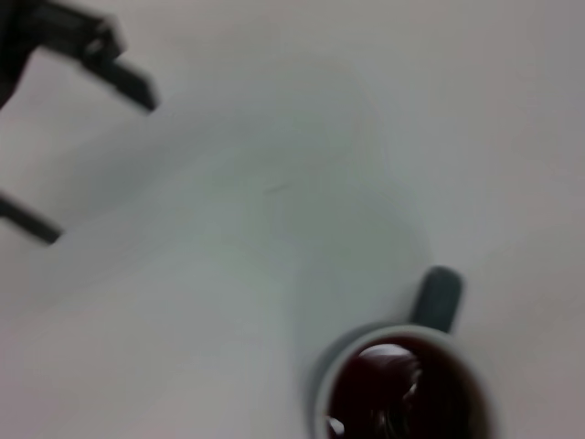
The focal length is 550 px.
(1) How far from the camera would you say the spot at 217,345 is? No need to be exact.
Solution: About 33 cm.
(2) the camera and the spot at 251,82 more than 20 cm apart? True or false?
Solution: True.
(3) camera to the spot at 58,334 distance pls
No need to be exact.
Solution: About 33 cm.
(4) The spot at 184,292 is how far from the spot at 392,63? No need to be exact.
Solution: About 20 cm.
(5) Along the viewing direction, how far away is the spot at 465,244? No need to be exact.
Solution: About 34 cm.
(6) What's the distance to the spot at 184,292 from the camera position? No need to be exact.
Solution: About 34 cm.
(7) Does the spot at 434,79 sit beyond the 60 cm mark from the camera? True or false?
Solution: False.
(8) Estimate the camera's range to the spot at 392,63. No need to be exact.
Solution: About 37 cm.
